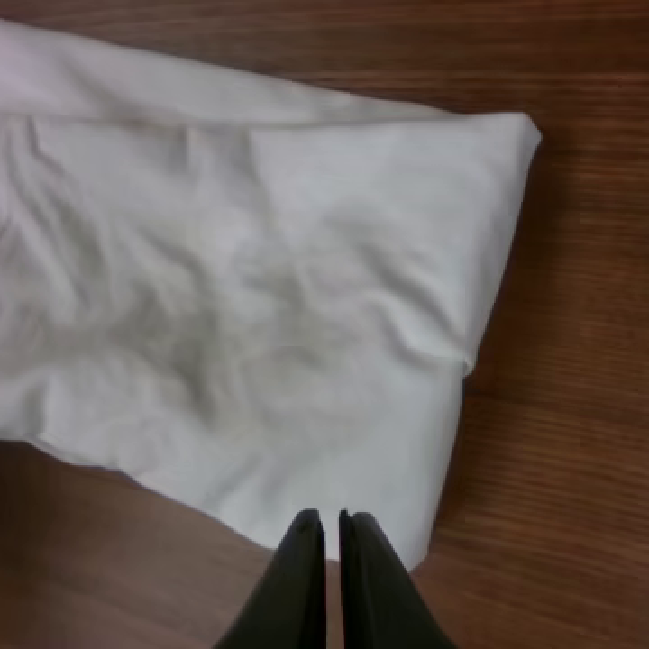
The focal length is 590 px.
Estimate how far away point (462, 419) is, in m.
0.195
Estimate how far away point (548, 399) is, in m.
0.184
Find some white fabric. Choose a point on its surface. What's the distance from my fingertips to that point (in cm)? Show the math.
Where the fingertips would meet: at (343, 537), depth ≈ 9.5 cm
White fabric: at (199, 278), depth ≈ 21.8 cm
Ahead = object depth − fingertip depth = 21.8 − 9.5 = 12.3 cm
Right of the fingertips ≈ -5.4 cm
Down from the fingertips ≈ -5.1 cm
Distance = √(ahead² + right² + down²) = √(12.3² + (-5.4)² + (-5.1)²) = 14.4 cm
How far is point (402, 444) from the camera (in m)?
0.194
